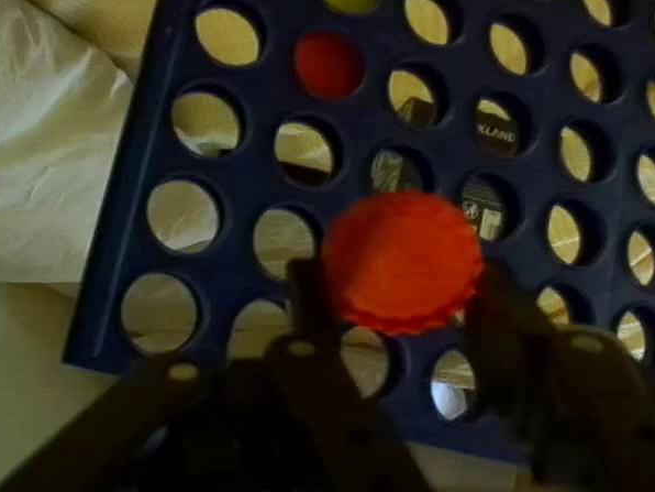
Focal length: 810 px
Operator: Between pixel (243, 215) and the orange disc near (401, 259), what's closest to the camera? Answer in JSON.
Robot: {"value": "orange disc near (401, 259)"}
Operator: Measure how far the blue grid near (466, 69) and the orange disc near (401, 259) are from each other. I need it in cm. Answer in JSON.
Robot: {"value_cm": 12.6}
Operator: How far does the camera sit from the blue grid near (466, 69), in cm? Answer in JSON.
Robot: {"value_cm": 26.8}
